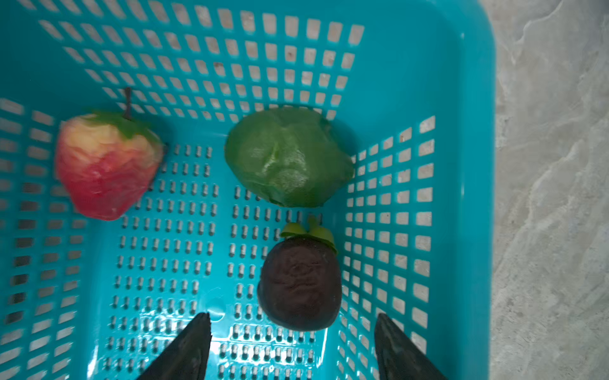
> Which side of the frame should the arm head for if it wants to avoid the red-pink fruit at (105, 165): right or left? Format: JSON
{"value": "right"}
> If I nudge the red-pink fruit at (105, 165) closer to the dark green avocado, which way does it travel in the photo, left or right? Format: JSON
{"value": "right"}
